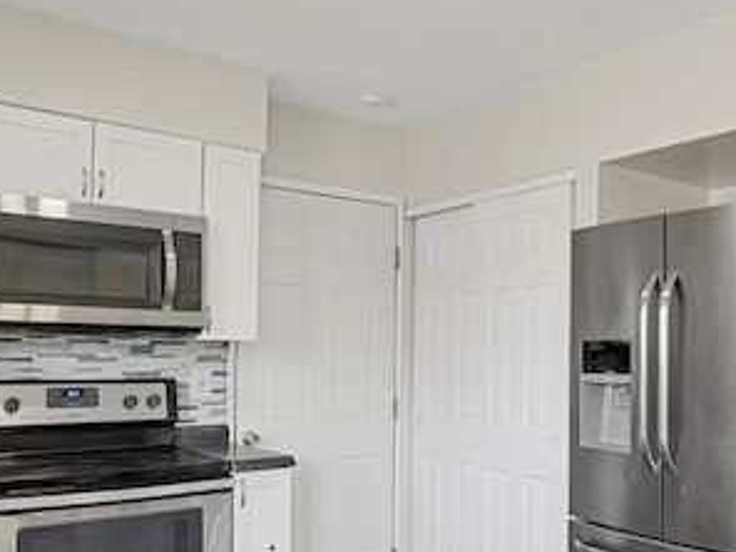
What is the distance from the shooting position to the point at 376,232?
4221 mm

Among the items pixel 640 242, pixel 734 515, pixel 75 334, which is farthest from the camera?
pixel 75 334

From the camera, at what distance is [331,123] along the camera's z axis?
4.12 m

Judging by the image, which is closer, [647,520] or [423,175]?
[647,520]

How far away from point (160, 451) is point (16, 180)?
1105 millimetres

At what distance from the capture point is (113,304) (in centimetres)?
313

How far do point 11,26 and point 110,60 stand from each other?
0.31 metres

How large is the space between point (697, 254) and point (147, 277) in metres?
1.96

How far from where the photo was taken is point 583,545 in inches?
112

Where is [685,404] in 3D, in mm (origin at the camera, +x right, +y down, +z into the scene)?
(1014, 406, 2469)

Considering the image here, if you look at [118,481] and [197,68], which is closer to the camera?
[118,481]

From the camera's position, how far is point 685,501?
2.44 meters

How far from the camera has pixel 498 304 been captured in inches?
142

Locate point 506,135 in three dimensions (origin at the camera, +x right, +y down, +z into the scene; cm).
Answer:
(62, -61, 362)

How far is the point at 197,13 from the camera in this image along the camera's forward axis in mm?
3041

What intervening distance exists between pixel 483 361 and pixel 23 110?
199 centimetres

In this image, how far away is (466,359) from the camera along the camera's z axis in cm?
381

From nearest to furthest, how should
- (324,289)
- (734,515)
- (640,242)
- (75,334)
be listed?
(734,515) → (640,242) → (75,334) → (324,289)

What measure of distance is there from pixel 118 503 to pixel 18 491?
30 cm

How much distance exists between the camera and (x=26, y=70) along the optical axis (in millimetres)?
3136

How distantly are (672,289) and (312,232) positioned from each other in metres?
1.95

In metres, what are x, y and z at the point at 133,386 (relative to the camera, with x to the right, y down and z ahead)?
(-0.90, 0.45, 3.43)

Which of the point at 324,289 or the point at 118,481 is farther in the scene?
the point at 324,289
